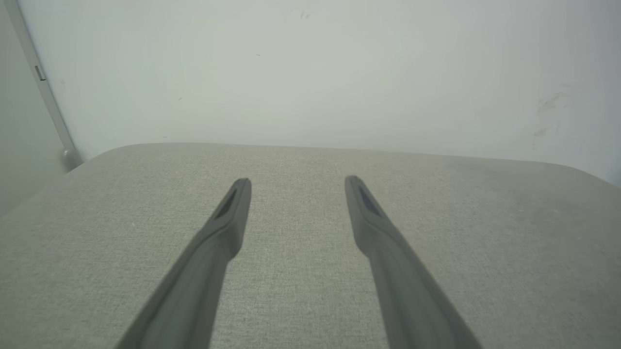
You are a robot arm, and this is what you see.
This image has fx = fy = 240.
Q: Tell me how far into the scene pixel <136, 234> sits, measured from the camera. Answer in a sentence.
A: The picture puts pixel <136, 234> at a depth of 25.7 cm.
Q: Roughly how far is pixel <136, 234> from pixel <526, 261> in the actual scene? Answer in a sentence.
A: Measured in 3D, the distance from pixel <136, 234> to pixel <526, 261> is 43.6 cm.
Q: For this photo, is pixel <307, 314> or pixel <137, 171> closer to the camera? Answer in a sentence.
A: Pixel <307, 314> and pixel <137, 171> differ in depth, and the closer of them is pixel <307, 314>.
